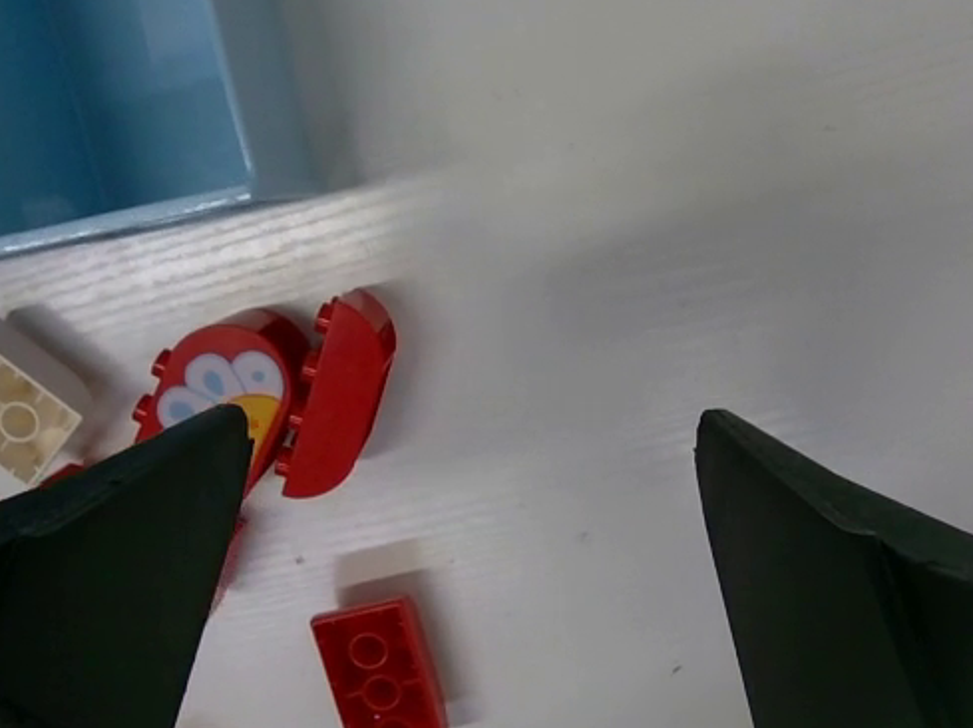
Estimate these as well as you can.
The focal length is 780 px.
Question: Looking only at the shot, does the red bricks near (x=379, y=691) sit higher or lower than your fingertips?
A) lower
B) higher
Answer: A

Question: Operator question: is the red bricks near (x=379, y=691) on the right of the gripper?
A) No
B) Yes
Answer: A

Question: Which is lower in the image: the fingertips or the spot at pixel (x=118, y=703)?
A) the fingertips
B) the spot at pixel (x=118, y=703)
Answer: B

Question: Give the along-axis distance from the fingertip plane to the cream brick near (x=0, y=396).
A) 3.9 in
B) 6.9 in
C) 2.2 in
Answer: C

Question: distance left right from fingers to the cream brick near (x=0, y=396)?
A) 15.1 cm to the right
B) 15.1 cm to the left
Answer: B

